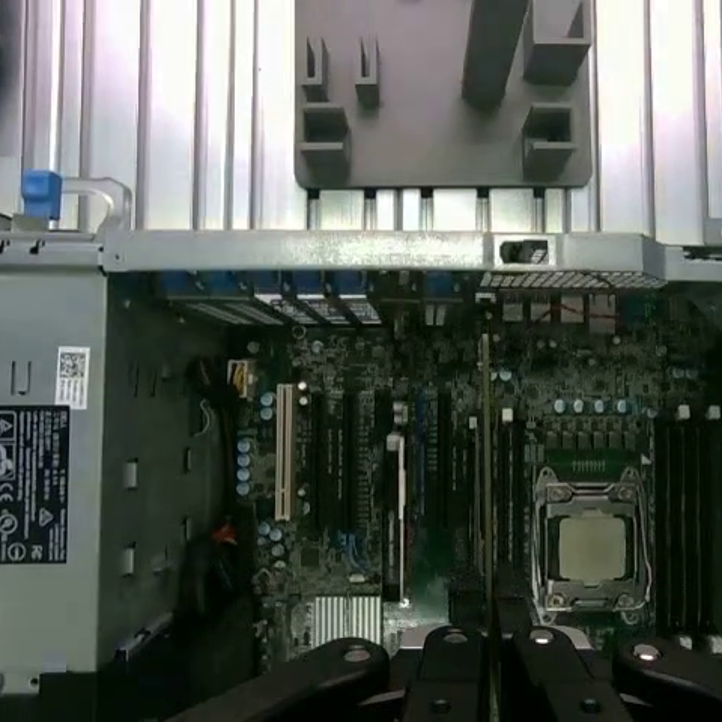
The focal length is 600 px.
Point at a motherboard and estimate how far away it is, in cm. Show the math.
Location: (418, 452)
Opposite edges: (237, 494), (654, 466)
Size in the image = √((654 − 237)² + (494 − 466)²) = 418 px
Actual size ≈ 27.2 cm
Depth = focal length × actual size / size in the image = 600 × 27.2 / 418 = 39.0 cm
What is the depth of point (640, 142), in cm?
42.7
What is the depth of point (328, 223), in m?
0.417
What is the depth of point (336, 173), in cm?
40.9
